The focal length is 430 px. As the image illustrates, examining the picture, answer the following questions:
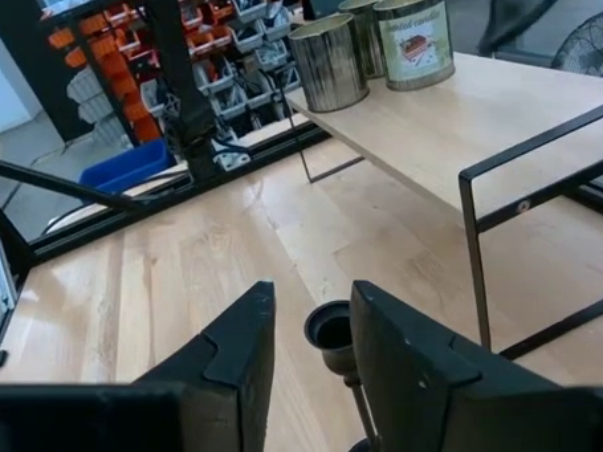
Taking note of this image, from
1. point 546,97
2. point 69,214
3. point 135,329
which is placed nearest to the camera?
point 546,97

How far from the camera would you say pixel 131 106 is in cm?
264.0

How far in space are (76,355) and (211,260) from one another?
0.207 m

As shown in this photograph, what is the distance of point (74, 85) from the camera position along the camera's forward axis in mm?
2581

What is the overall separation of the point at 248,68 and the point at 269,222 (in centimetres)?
192.5

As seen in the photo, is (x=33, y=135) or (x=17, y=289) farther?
(x=33, y=135)

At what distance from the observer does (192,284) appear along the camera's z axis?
1.834 ft

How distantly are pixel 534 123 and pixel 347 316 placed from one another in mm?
242

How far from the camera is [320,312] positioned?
0.739ft

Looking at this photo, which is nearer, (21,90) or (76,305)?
(76,305)

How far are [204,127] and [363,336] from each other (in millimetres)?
686

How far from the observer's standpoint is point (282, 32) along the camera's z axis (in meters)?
2.216

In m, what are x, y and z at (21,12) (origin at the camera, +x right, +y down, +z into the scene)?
(-2.777, -2.119, 4.007)

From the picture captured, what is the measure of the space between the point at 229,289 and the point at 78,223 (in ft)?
1.401

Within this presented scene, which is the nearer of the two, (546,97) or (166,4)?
(546,97)

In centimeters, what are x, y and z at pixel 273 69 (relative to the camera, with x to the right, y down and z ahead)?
(-15.6, -85.2, 232.3)

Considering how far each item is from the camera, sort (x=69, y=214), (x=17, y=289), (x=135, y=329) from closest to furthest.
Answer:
(x=135, y=329), (x=17, y=289), (x=69, y=214)

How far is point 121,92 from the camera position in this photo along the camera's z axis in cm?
258.4

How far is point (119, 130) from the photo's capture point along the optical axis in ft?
9.217

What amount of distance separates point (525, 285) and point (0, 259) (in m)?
0.749

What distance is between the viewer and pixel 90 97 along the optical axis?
263.7 centimetres

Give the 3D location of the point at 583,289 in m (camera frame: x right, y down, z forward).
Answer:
(0.245, 0.056, 0.391)

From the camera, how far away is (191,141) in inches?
28.76
